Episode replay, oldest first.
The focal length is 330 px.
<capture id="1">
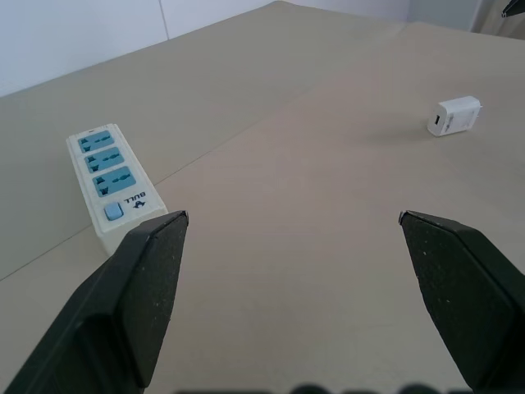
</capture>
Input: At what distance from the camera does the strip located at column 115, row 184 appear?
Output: 27 cm.
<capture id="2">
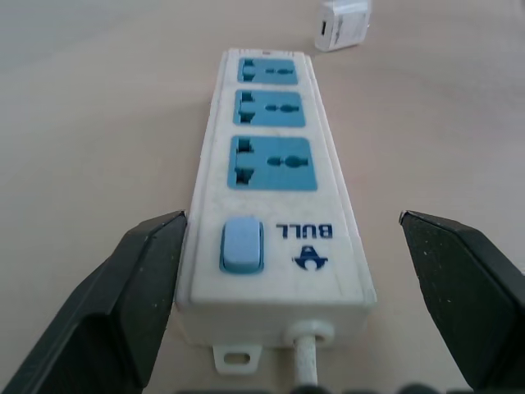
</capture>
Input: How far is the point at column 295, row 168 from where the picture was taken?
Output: 13 cm.
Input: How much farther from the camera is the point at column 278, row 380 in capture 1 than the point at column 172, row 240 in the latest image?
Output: 10 cm.
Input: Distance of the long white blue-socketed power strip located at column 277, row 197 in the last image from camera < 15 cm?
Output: Yes.
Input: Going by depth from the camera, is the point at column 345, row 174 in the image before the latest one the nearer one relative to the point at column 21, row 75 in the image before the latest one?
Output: Yes.
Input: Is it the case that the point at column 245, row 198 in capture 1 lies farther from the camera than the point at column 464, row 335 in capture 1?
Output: Yes.
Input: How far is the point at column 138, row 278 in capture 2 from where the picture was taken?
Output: 7 cm.
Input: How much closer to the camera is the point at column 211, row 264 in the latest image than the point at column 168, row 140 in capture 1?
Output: 30 cm.
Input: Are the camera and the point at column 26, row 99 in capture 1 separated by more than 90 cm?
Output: No.
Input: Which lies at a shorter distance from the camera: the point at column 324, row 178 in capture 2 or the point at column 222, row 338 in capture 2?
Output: The point at column 222, row 338 in capture 2.
